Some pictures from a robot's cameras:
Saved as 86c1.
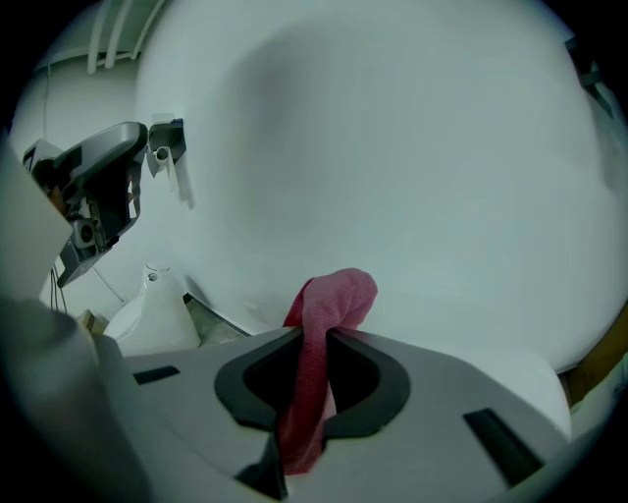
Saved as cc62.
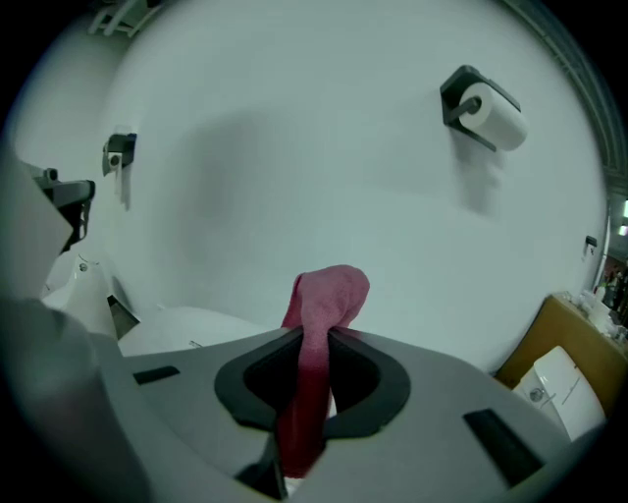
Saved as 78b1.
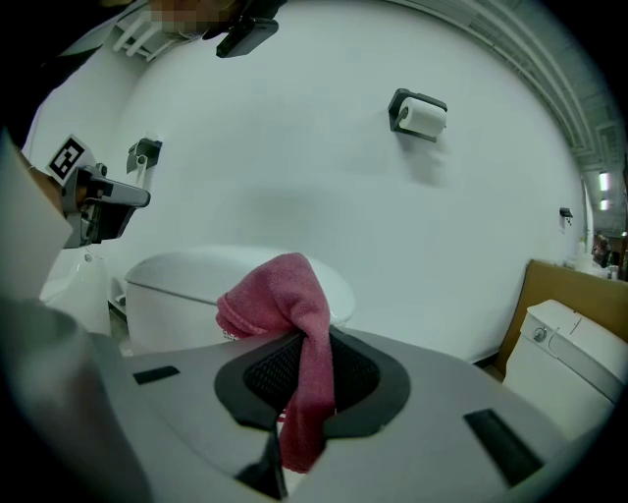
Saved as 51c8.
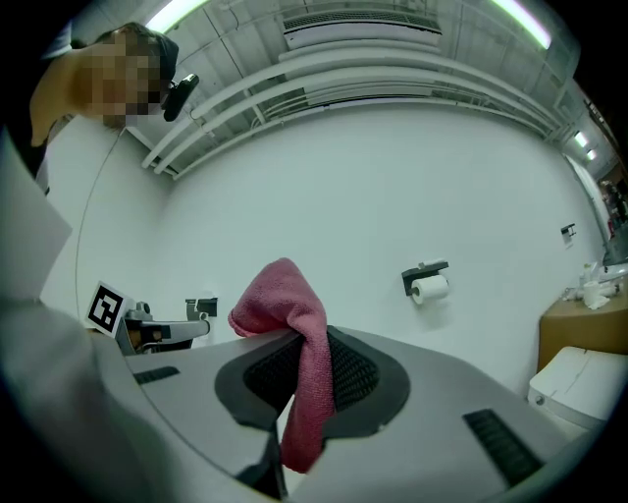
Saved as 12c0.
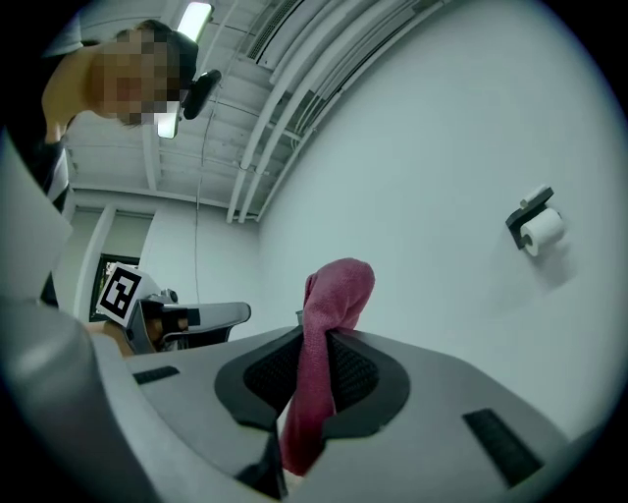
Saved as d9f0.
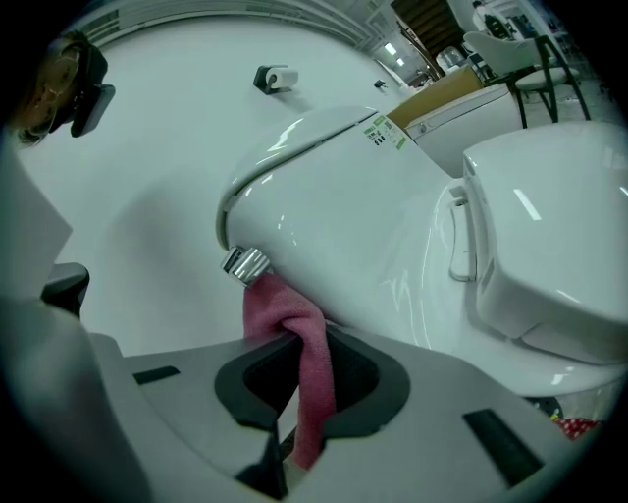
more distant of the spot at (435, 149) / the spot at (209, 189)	spot at (435, 149)
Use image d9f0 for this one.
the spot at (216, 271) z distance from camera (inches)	12
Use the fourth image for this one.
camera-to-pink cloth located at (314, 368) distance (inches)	3
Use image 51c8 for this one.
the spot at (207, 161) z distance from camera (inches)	51
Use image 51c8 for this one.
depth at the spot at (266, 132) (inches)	45
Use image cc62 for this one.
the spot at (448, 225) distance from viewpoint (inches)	9
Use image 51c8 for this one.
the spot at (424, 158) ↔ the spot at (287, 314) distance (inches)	43
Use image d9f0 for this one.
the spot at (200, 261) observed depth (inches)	12
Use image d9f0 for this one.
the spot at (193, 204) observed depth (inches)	12
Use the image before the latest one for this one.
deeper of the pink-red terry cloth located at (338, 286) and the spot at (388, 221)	spot at (388, 221)
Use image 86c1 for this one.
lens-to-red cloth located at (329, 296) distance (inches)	4
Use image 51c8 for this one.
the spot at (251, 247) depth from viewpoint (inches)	30
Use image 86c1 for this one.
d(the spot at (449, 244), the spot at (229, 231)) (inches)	19
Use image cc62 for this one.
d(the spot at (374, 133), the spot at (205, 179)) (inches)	14
